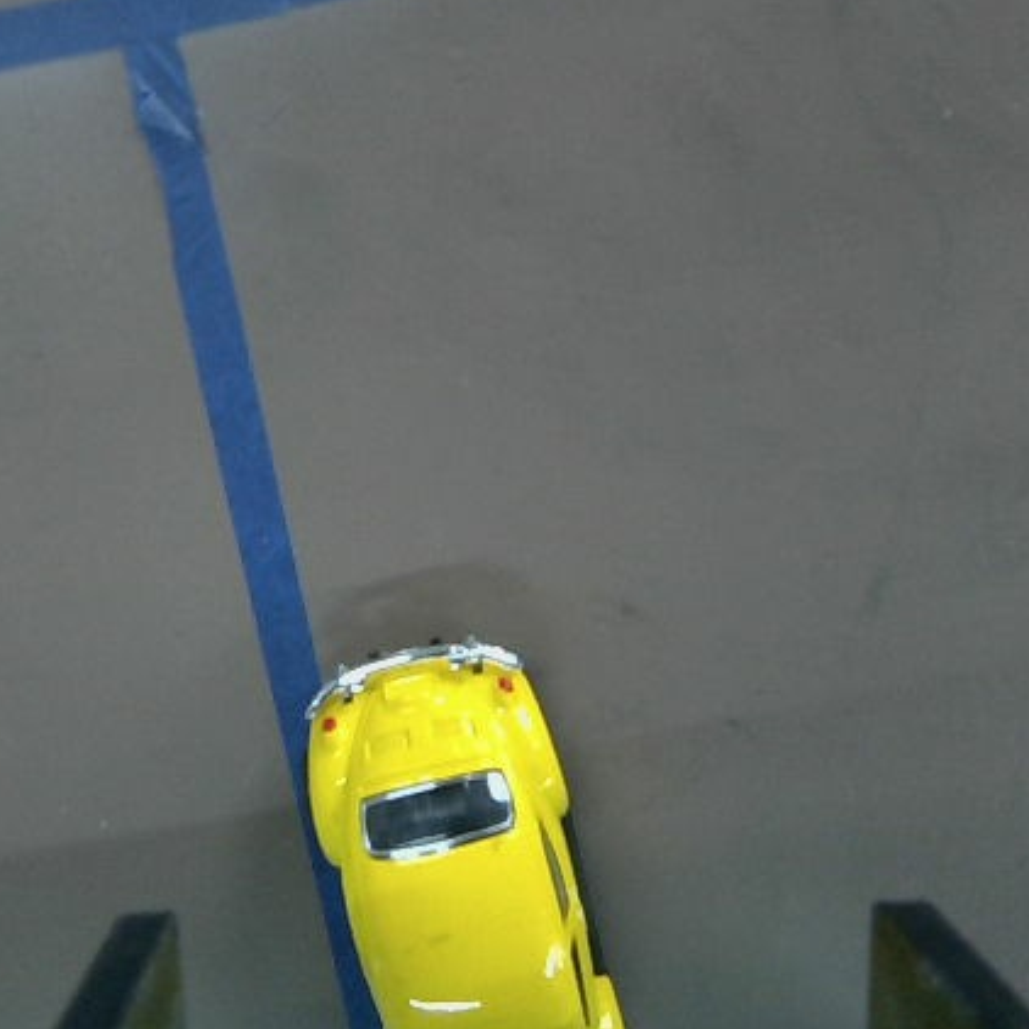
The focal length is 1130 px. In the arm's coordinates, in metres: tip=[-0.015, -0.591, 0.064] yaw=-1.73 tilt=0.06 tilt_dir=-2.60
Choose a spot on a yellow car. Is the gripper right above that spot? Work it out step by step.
Yellow car: pixel (437, 781)
Going straight down, the gripper lands at: (500, 850)
Error right in the picture: about -0.011 m
Error up in the picture: about 0.010 m
Picture right, in the arm's axes = (cos(yaw), sin(yaw)) = (cos(-1.73), sin(-1.73)) = (-0.159, -0.987)
Picture up, in the arm's axes = (-sin(yaw), cos(yaw)) = (0.987, -0.159)
Move = error right * picture right + error up * picture up = -0.011 * (-0.159, -0.987) + 0.010 * (0.987, -0.159) = (0.012, 0.009) m
New position = tip + move = (-0.015, -0.591) + (0.012, 0.009) = (-0.003, -0.582) m
Distance to move = sqrt(0.012^2 + 0.009^2) = 0.015 m
Lined up (within 0.02 m)? 0.015 < 0.02, so yes
